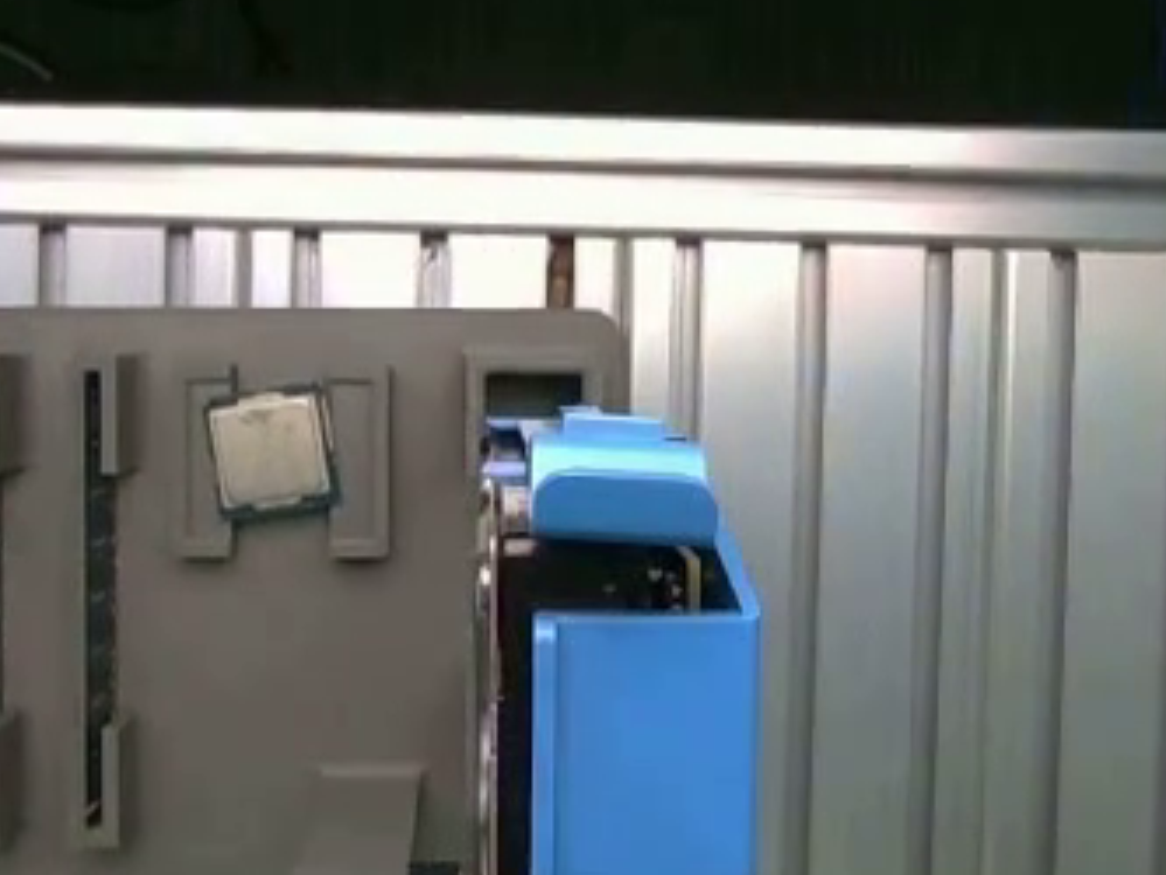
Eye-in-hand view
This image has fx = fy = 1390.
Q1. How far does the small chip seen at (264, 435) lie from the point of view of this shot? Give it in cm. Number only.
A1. 41.3

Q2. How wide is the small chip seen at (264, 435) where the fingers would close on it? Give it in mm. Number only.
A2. 35

